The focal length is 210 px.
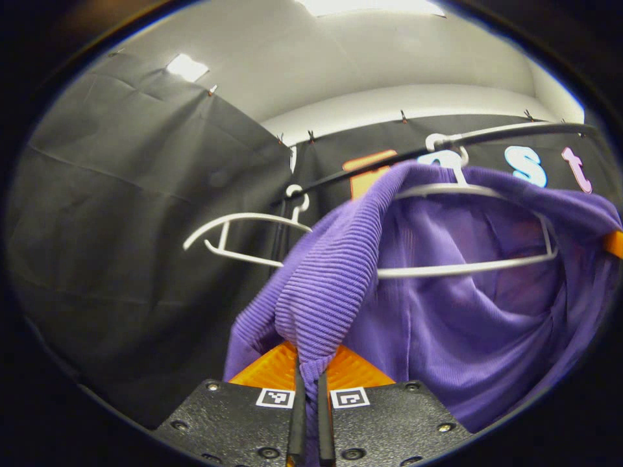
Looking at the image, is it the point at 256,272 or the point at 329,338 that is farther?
the point at 256,272

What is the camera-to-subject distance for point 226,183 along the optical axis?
0.766 m

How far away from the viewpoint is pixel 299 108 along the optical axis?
8.079 ft

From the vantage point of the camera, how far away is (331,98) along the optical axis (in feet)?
7.234

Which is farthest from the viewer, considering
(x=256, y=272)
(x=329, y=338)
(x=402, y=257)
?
(x=256, y=272)

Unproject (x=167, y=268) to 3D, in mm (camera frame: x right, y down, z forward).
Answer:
(-433, 116, 505)

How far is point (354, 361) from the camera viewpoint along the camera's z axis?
0.092m

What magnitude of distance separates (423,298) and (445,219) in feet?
0.276

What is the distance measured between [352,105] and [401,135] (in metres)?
1.768

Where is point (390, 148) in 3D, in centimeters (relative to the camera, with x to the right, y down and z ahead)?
(36.5, -44.8, 83.3)

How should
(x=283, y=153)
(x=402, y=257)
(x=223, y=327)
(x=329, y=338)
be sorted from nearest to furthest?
(x=329, y=338) < (x=402, y=257) < (x=223, y=327) < (x=283, y=153)

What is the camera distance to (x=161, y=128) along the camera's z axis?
506mm

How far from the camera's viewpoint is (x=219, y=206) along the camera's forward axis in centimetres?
71.9

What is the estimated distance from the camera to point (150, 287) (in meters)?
0.442

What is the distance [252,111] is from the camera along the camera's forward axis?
2.395 meters

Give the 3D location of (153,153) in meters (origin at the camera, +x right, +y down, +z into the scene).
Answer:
(-0.526, -0.304, 0.489)

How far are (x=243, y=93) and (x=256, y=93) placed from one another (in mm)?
165

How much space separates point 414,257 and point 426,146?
0.166 metres

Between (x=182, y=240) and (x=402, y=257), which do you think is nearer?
(x=402, y=257)

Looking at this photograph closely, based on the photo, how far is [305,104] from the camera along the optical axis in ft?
7.608

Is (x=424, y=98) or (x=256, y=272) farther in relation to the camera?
(x=424, y=98)

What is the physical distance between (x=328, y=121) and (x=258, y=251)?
7.186 feet

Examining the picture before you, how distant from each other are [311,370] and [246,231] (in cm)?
78.6
